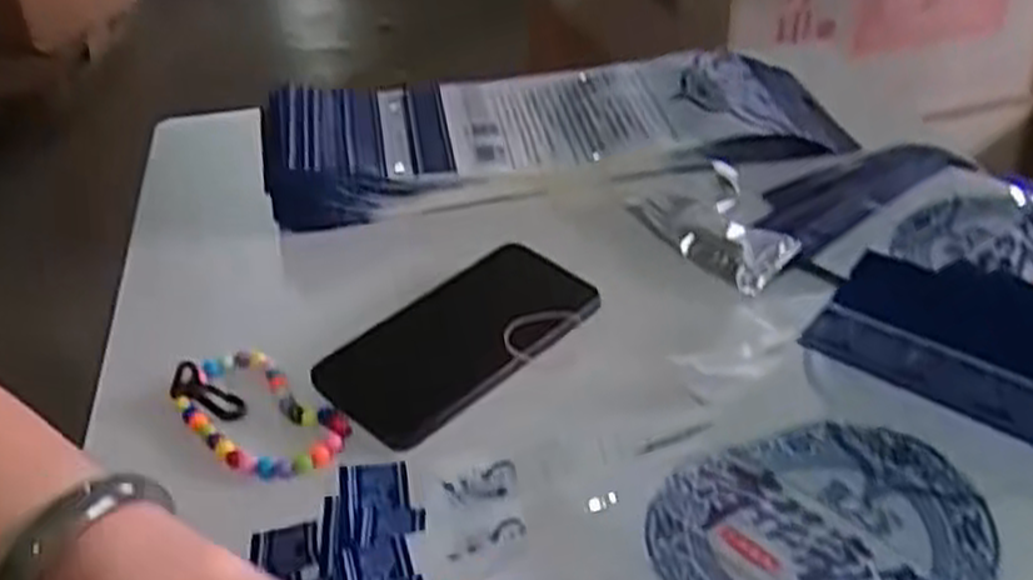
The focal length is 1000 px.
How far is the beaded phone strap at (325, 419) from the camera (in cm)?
51.5
